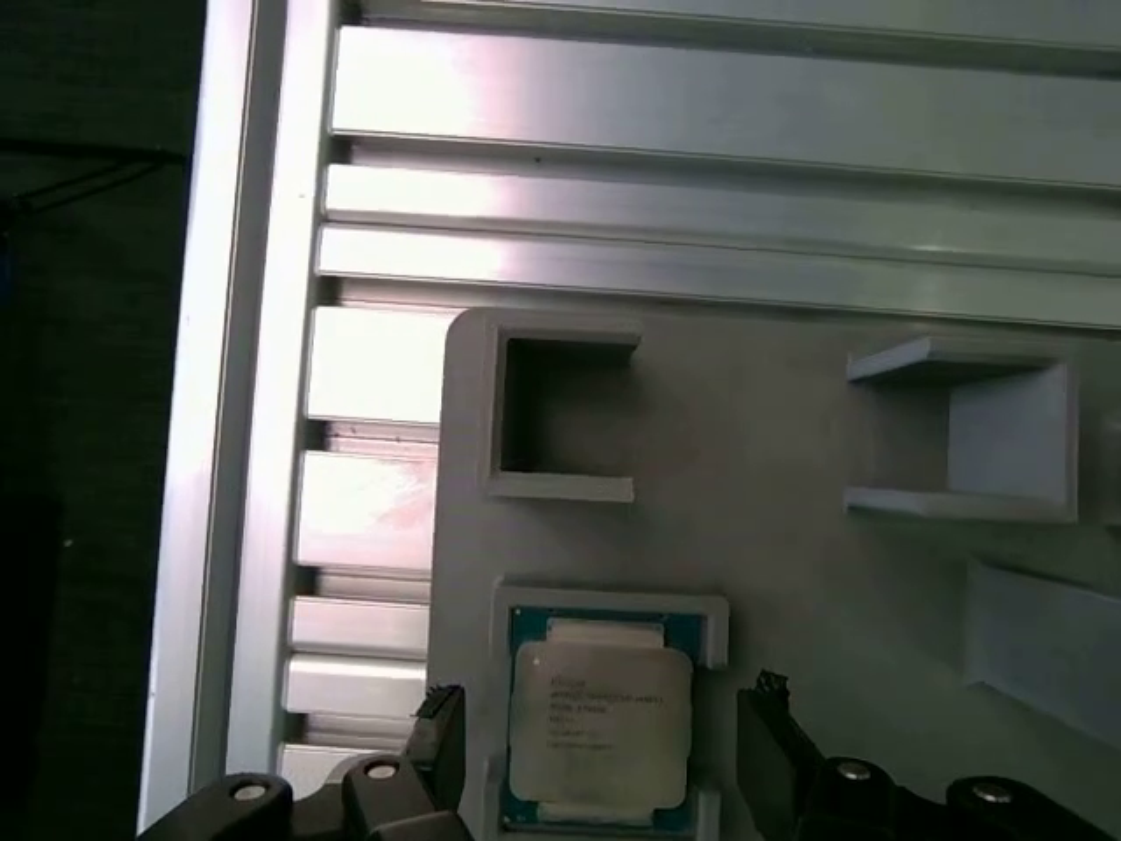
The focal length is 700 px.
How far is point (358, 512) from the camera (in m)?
0.190
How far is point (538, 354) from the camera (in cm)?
16.9
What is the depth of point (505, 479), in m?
0.144
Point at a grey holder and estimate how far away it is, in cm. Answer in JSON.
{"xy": [1009, 398], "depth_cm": 15.8}
